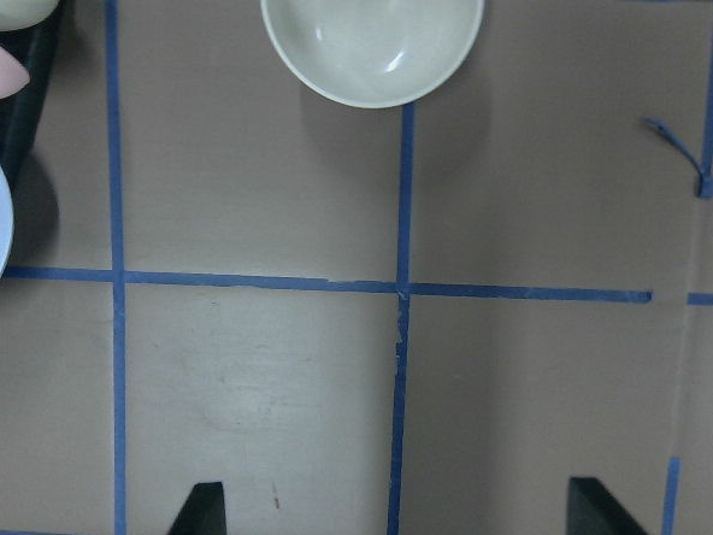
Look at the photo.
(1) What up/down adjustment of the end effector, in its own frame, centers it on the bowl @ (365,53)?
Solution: Up by 0.209 m
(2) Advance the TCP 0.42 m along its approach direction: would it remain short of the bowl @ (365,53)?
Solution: No
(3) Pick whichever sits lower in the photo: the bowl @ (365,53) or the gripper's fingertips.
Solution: The gripper's fingertips
